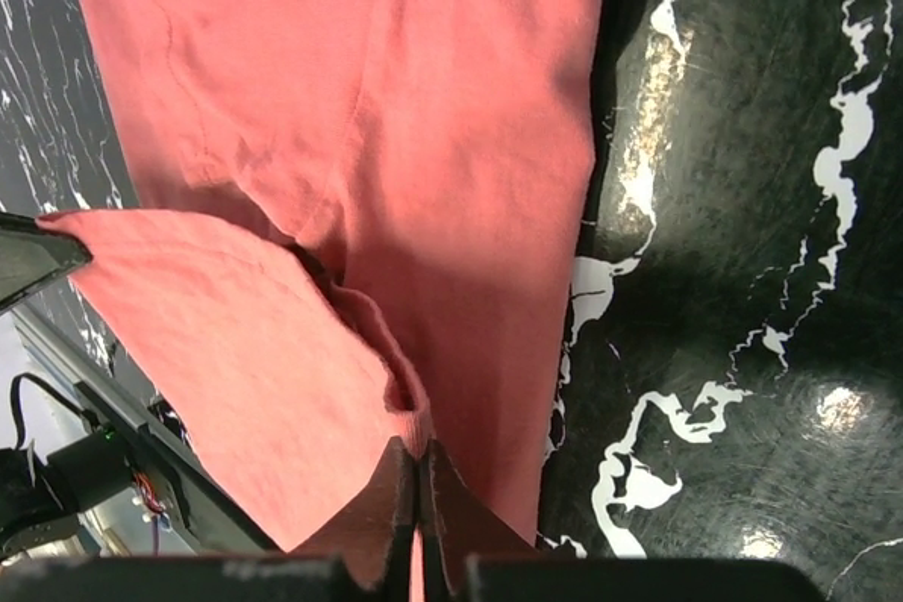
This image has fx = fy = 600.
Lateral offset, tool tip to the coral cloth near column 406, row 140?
left 0.1 inches
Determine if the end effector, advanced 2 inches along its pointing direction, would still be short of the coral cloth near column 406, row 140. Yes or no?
yes
